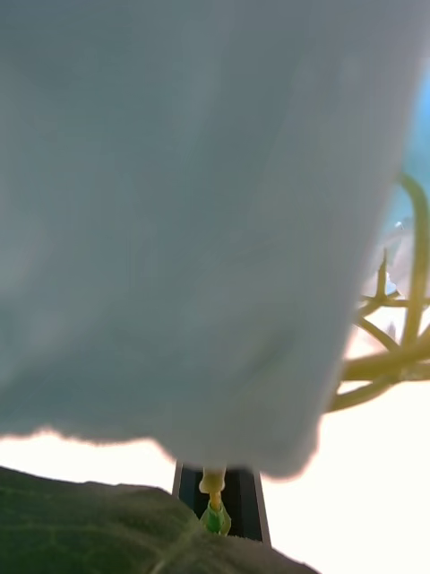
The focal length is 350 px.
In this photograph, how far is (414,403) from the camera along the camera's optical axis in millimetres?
249

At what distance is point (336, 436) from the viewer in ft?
0.86

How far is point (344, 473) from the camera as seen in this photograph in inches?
10.00

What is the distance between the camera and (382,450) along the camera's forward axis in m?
0.25

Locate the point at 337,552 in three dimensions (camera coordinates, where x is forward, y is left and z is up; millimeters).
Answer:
(242, -88, -183)

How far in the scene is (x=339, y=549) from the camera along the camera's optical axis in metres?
0.24

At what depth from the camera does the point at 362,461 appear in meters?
0.25

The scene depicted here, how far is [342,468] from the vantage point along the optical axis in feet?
0.84

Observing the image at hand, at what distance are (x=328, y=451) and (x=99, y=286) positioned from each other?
8.85 inches

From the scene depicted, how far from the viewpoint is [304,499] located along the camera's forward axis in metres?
0.26

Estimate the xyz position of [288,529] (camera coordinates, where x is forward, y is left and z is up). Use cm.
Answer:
(25.8, -5.8, -17.9)

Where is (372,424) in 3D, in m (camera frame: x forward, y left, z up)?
(0.256, -0.119, -0.100)

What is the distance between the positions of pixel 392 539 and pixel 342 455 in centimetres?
5.6

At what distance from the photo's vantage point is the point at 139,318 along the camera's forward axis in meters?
0.12
